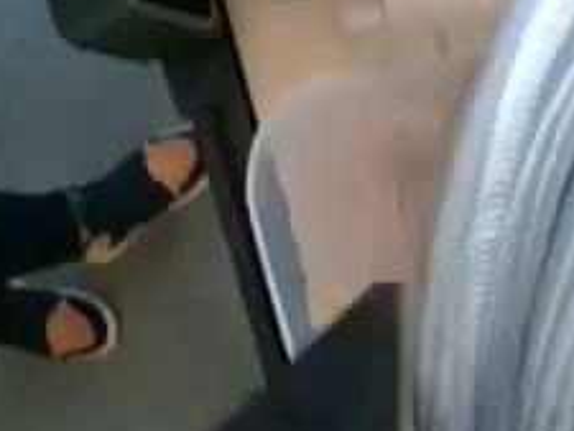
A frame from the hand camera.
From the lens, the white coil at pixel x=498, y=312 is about 8 cm away.
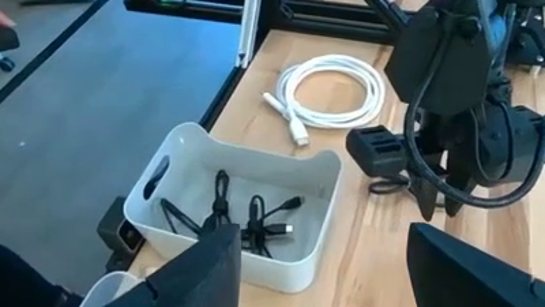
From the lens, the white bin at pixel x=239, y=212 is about 51 cm away.
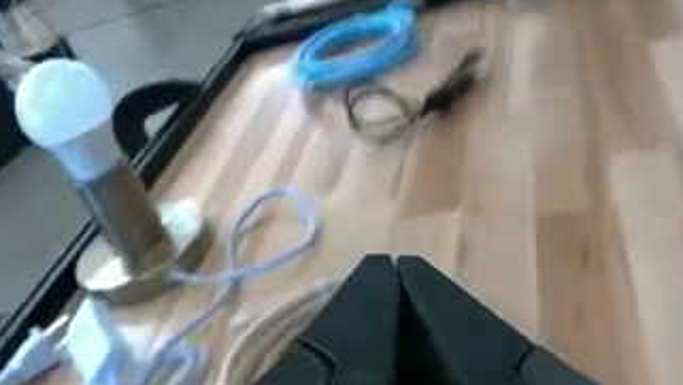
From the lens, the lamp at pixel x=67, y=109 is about 42 cm away.
